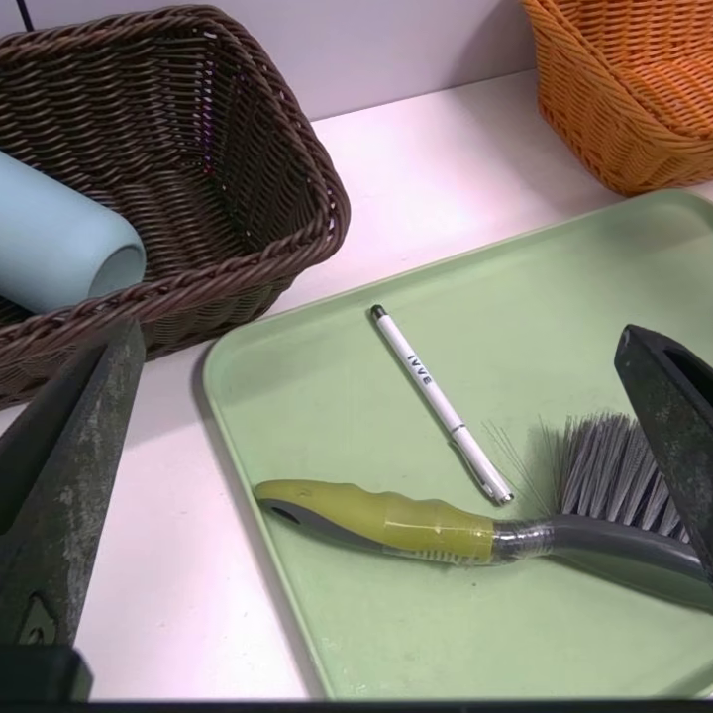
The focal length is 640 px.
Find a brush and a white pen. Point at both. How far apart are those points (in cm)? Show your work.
Brush: pixel (613, 531), depth ~ 29.5 cm
White pen: pixel (485, 473), depth ~ 33.8 cm
Gap across the image ~ 5.3 cm
Depth gap = 33.8 - 29.5 = 4.3 cm
Straight-line distance = sqrt(gap across the image**2 + depth gap**2) = sqrt(5.3**2 + 4.3**2) = 6.8 cm
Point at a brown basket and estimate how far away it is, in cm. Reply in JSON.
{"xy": [697, 87], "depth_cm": 52.7}
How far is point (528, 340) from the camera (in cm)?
39.3
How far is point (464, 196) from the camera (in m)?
0.458
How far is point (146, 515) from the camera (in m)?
0.325
